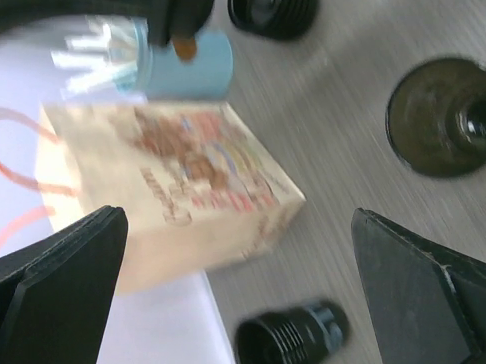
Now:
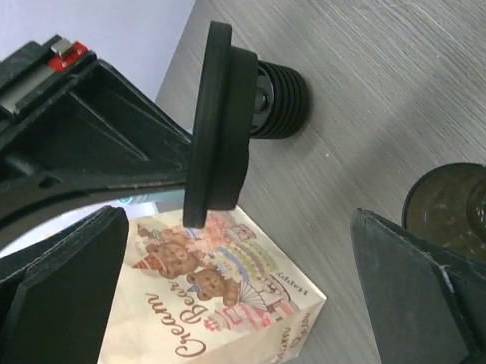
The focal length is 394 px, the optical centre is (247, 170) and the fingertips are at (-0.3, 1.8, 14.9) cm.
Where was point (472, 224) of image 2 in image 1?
[448, 128]
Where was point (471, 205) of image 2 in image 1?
[451, 113]
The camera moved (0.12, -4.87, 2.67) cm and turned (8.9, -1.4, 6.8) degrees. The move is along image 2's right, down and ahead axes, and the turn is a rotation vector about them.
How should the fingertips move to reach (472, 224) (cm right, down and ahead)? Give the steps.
In image 1: (448, 128)
Lens distortion: small
With the camera's turn undone = (448, 128) rotated by (-8.9, 1.4, -6.8) degrees = (456, 165)
Parallax in y = 165 − 224 = -59 px
Pixels from centre = 165 − 170 = -5 px
Depth = (focal length × move down − pixels from centre × move ahead) / parallax = (394 × (-4.87) − (-5) × 2.67) / (-59) = (-1918.78 − (-13.35)) / (-59) = -1905.43 / (-59) = 32.3 cm
Right of the camera ≈ 18.6 cm
Down from the camera ≈ 4.5 cm
From the fingertips = (right, down, depth) − fingertips = (18.6, 4.5, 32.3) − (-0.3, 1.8, 14.9) = (18.9, 2.7, 17.4) cm
Is that point where the fingertips would close? no
